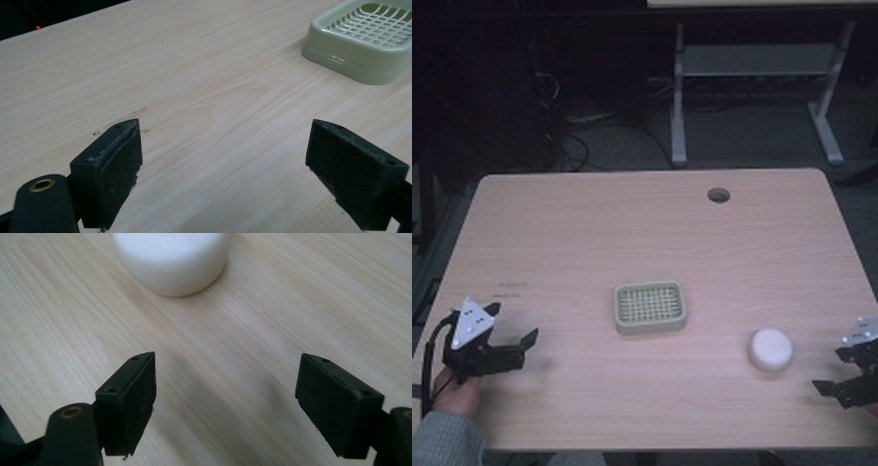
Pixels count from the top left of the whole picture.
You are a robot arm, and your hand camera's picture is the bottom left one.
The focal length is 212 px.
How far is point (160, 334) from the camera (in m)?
0.131
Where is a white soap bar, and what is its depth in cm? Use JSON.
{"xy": [170, 260], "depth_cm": 10.3}
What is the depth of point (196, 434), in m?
0.116
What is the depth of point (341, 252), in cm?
14.1
